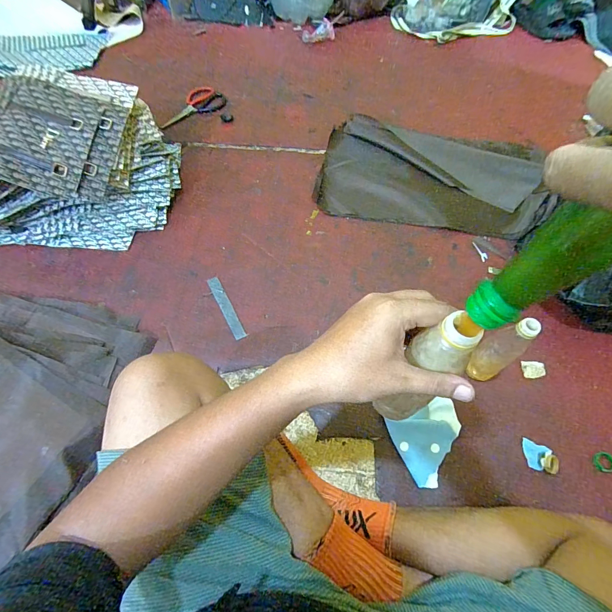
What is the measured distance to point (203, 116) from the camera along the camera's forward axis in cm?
107.8

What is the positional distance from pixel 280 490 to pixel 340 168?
0.813m

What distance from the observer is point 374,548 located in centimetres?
46.2

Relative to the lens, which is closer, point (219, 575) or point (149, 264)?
point (219, 575)

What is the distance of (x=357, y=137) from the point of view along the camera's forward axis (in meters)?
1.014

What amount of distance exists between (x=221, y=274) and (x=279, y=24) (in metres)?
1.257

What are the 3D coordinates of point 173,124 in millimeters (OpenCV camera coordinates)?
(-394, -541, 1036)

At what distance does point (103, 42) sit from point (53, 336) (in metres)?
1.269

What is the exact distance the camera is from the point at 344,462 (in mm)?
601

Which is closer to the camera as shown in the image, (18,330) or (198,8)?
(18,330)

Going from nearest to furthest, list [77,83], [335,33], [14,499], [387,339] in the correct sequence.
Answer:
[387,339] → [14,499] → [77,83] → [335,33]

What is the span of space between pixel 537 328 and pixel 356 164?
2.171ft

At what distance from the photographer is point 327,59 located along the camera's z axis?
4.242ft

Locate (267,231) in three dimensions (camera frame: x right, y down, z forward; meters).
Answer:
(-0.094, -0.183, 0.854)

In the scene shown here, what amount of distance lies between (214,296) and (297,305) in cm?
18.1

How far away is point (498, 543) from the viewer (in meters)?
0.435

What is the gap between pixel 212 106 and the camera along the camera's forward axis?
3.621 feet

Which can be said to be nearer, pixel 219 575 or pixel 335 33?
pixel 219 575

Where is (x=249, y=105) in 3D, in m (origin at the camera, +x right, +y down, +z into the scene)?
(-0.185, -0.660, 1.142)

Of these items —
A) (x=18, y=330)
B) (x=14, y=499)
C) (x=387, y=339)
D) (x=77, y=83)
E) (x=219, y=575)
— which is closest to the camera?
(x=387, y=339)

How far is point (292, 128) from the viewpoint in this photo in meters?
1.081

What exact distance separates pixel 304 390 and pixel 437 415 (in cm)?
45.9

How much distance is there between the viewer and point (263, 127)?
108.4 centimetres
